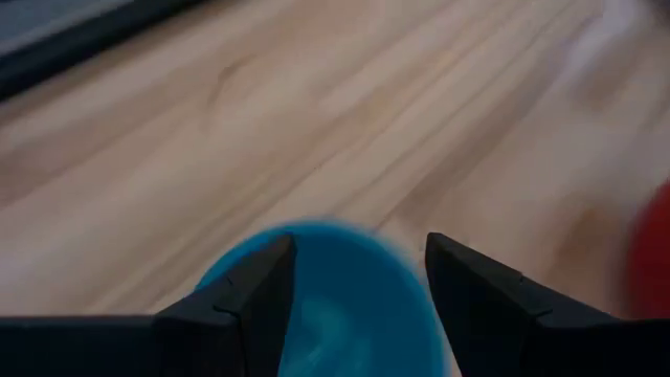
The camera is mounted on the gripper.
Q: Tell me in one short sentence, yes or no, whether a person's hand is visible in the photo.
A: No, there is no person's hand in view.
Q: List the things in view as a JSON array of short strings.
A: ["black gripper fingers", "round blue object", "red object at the right edge", "dark object at the top left", "light wood-grain surface"]
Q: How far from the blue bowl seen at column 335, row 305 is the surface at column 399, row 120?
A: 176 millimeters.
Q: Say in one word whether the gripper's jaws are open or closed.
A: Open
